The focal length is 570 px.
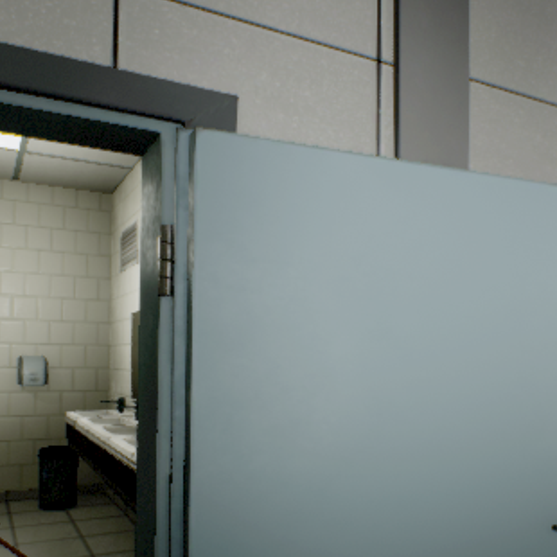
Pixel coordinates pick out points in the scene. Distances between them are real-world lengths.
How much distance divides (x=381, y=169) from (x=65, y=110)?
85cm

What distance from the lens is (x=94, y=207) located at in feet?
20.9

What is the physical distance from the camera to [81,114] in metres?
1.43

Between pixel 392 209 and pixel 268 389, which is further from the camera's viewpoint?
pixel 392 209

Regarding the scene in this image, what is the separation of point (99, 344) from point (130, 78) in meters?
5.13

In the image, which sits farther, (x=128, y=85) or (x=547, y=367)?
(x=547, y=367)

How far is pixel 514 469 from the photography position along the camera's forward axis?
173 cm

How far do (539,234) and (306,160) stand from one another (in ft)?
2.71

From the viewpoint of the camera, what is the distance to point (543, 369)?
1.82 m

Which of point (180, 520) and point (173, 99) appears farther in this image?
point (173, 99)

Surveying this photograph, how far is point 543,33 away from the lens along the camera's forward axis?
7.52ft

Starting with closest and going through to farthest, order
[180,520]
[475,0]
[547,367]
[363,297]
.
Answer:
1. [180,520]
2. [363,297]
3. [547,367]
4. [475,0]

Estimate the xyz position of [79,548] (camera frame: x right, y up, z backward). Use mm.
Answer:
(-1537, -2097, -4173)

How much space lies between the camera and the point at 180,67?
1573 millimetres

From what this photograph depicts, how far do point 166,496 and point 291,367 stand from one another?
462 mm

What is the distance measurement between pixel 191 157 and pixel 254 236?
0.83ft

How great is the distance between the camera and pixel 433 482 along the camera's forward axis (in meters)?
1.61

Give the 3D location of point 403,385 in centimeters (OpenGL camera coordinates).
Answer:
(35, -31, -161)

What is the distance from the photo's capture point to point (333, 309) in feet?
5.09

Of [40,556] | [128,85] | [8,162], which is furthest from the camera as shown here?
[8,162]

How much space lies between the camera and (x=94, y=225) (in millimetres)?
6344

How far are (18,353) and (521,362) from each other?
17.4ft

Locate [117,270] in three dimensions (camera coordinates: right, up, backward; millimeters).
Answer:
(-1711, 55, -6051)
